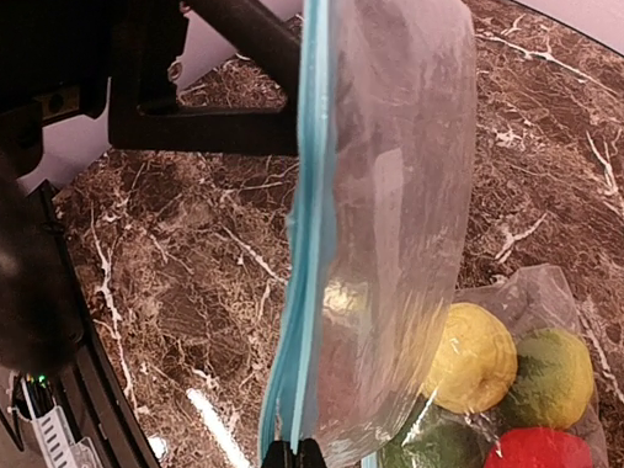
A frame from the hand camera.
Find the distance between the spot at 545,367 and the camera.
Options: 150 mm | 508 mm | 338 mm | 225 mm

225 mm

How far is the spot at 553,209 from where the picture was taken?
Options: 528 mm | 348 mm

348 mm

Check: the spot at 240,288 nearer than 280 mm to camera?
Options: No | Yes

No

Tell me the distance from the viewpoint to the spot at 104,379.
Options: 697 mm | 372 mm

372 mm

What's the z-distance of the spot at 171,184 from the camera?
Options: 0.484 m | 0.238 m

0.484 m

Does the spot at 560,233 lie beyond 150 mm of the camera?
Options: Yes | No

Yes

